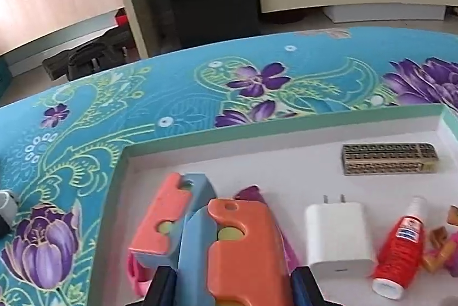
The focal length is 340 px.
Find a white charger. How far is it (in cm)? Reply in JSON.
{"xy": [339, 239], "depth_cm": 19.1}
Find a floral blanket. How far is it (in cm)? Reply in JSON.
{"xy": [19, 293], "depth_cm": 23.2}
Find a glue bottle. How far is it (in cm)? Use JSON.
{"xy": [400, 254], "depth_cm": 18.3}
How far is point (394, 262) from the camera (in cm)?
18.1
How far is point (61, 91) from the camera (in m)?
0.403
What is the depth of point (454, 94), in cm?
29.3
